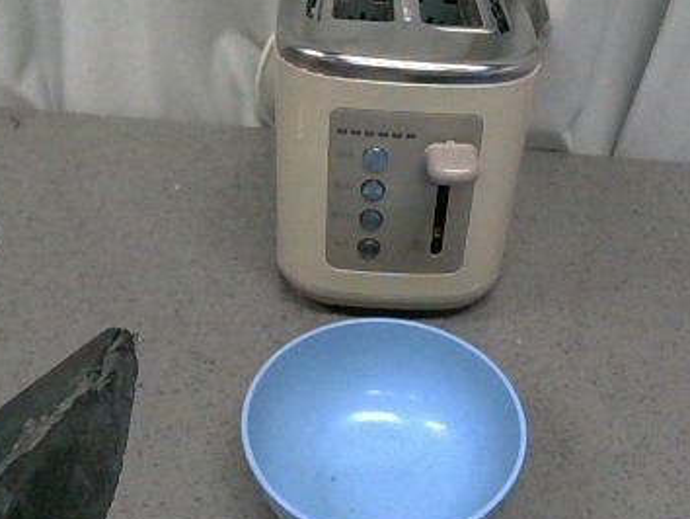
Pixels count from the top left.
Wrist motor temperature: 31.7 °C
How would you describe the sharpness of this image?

Slightly soft and grainy

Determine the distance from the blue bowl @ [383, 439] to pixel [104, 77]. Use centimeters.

46 centimeters.

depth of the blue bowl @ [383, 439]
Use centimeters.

43 centimeters.

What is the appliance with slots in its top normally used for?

It is normally used for browning slices of bread.

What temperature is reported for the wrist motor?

31.7 °C

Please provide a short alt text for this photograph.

A blue bowl sits in front of a cream toaster on a speckled grey countertop.

